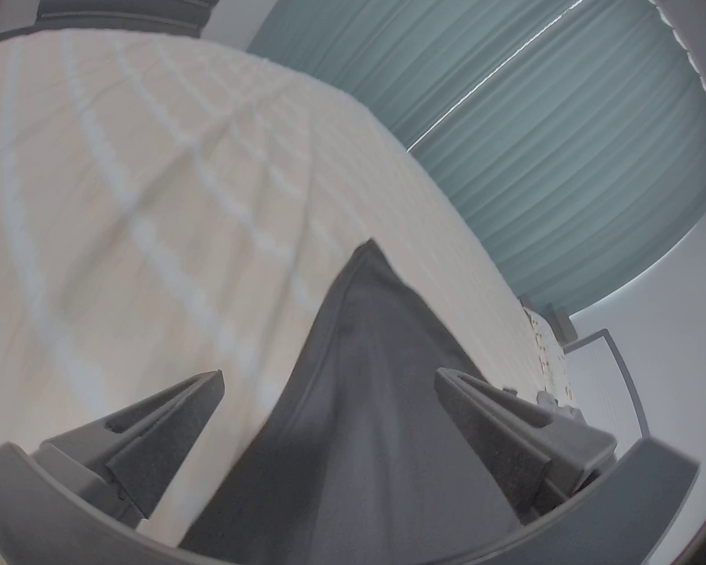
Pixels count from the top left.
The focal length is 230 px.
Q1. What's the camera's distance to the spot at pixel (147, 296)? Roughly is fine.
A1. The spot at pixel (147, 296) sits about 0.10m away.

Q2. What's the camera's distance to the spot at pixel (238, 311)? Roughly is fine.
A2. The spot at pixel (238, 311) sits about 0.14m away.

Q3. What's the camera's distance to the spot at pixel (372, 265)? Roughly is fine.
A3. The spot at pixel (372, 265) sits about 0.26m away.

Q4. What's the camera's distance to the spot at pixel (343, 308)? Roughly is fine.
A4. The spot at pixel (343, 308) sits about 0.20m away.

Q5. What's the camera's distance to the spot at pixel (242, 129)? Roughly is fine.
A5. The spot at pixel (242, 129) sits about 0.22m away.

